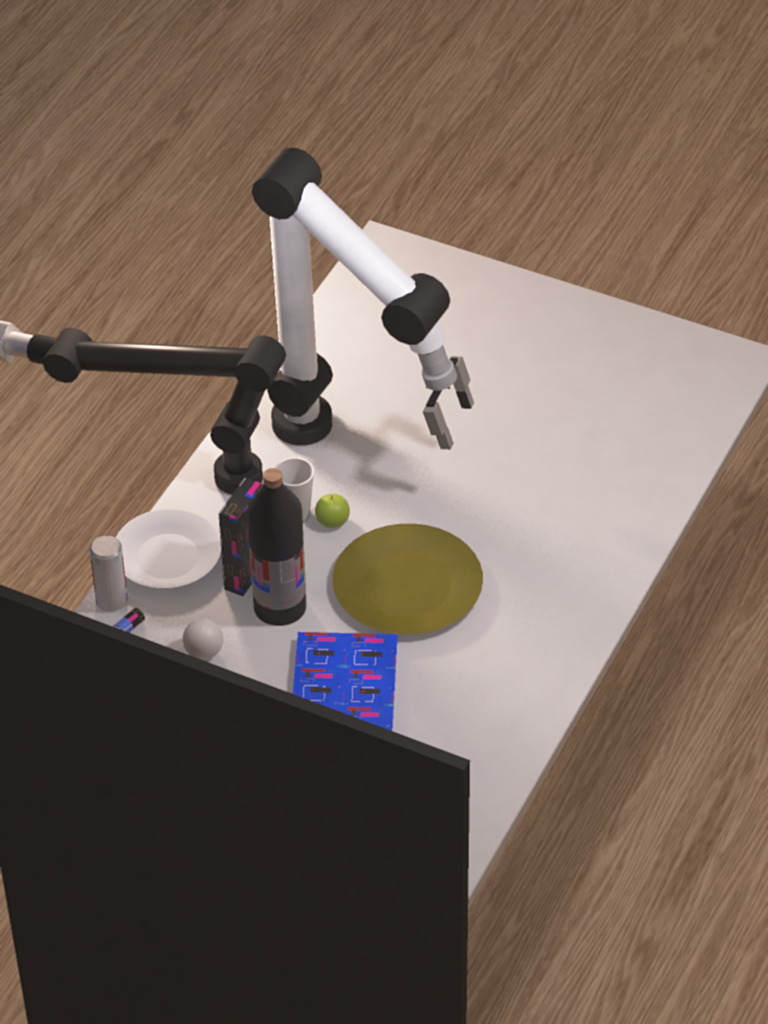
Q1. what's the real distance the battery at (130, 620) to the box at (237, 538)
Give it in centimeters. A rough figure will do.
A1. around 23 cm

Q2. Give an estimate of the distance between the plate at (407, 579) and the can at (108, 573). Give it in centimeters. A rough figure will do.
A2. around 50 cm

Q3. Find the distance between the can at (108, 573) and the camera. Give it in centimeters. A rough figure will do.
A3. around 484 cm

Q4. Looking at this photo, what's the depth of the box at (237, 538), in centimeters? A rough figure will do.
A4. around 483 cm

Q5. What depth would a depth sensor at the camera report for point (451, 595), in centimeters? A rough figure will do.
A5. around 492 cm

Q6. Can you tell me whether point (225, 543) or point (605, 850) is closer to the camera?
A6. point (225, 543)

Q7. How far off is point (451, 595) from point (605, 850), in centimeters? A rough figure will do.
A7. around 96 cm

Q8. Could you estimate how far the battery at (130, 620) is from the camera, in centimeters? A rough figure will do.
A8. around 486 cm

